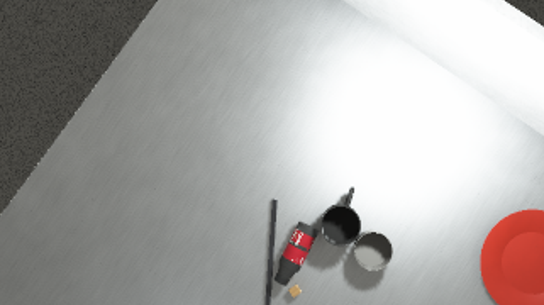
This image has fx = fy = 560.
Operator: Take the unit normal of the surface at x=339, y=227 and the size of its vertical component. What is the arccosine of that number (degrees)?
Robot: 0°
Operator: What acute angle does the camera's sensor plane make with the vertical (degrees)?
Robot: 83°
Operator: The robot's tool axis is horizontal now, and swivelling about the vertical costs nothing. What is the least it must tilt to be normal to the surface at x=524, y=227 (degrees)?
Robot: 77°
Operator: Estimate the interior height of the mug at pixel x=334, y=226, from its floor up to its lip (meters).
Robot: 0.07 meters
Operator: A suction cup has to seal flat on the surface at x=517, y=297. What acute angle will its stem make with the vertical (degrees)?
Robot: 13°
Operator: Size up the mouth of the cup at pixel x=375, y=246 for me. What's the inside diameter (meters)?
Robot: 0.07 meters
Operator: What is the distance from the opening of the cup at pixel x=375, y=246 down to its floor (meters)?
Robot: 0.05 meters
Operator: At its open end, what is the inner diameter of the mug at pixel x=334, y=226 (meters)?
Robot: 0.08 meters
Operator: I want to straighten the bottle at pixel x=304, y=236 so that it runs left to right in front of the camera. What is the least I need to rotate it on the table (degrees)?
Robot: 62°
